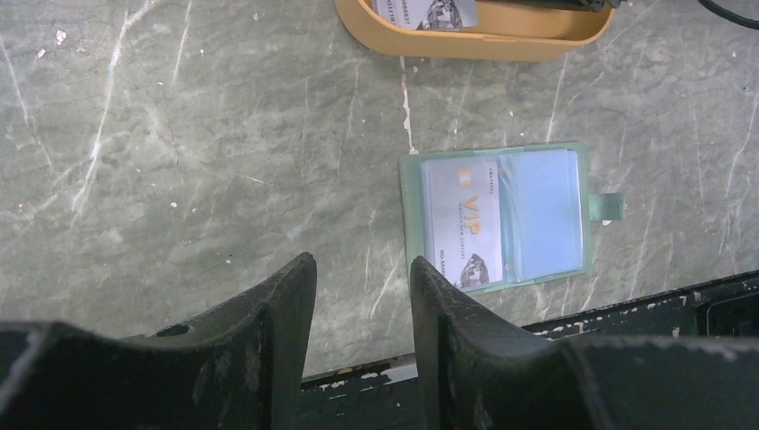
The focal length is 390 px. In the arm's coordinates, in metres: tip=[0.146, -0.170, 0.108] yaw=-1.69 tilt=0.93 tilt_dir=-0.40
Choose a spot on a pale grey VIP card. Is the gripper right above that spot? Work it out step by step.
Pale grey VIP card: at (459, 178)
Spot straight below the gripper: (313, 243)
Offset right in the image ≈ 0.095 m
Offset up in the image ≈ 0.044 m
Image right, in the arm's axes = (cos(yaw), sin(yaw)) = (cos(-1.69), sin(-1.69)) = (-0.119, -0.993)
Image up, in the arm's axes = (-sin(yaw), cos(yaw)) = (0.993, -0.119)
Move = offset right · image right + offset up · image up = 0.095 · (-0.119, -0.993) + 0.044 · (0.993, -0.119) = (0.032, -0.100) m
New position = tip + move = (0.146, -0.170) + (0.032, -0.100) = (0.178, -0.270) m
Length of the move = √(0.032² + (-0.100)²) = 0.105 m
Lined up (within 0.02 m)? 0.105 ≥ 0.02, so no
